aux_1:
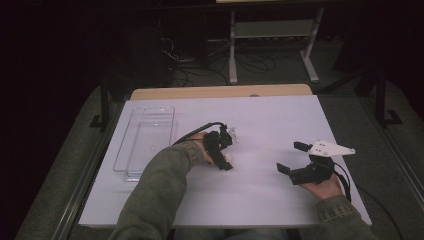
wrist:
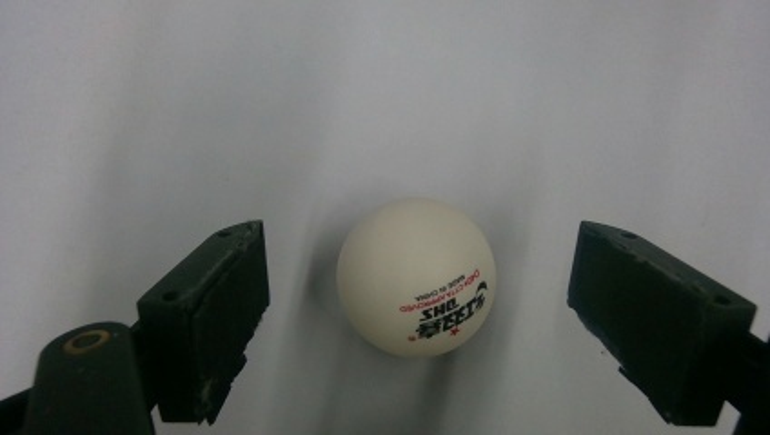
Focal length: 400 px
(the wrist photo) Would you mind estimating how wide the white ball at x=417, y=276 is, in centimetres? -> Best guess: 3.8 centimetres.
